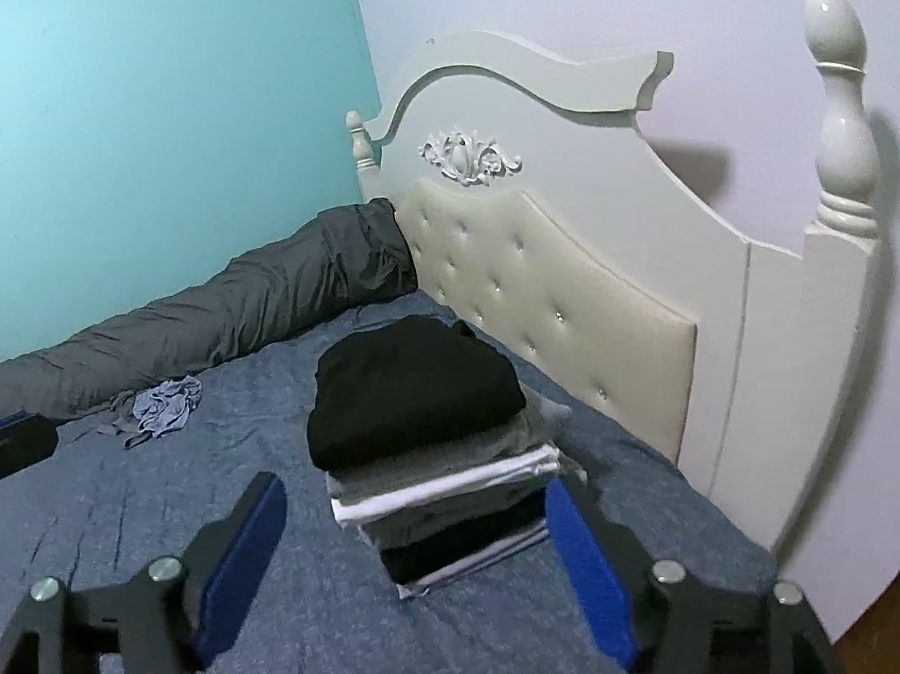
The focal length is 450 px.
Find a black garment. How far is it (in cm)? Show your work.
Position in the image: (415, 381)
Opposite edges: (312, 412), (504, 357)
Size in pixels = sqrt((504 - 312)^2 + (412 - 357)^2) = 200 px
Physical size ≈ 20.0 cm
Distance = focal length * physical size / size in pixels = 450 * 20.0 / 200 = 45.0 cm
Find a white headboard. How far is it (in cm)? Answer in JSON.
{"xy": [541, 217], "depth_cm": 64.6}
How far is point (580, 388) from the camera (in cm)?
70.6
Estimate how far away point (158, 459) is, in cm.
86.3
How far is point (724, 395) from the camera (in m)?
0.43
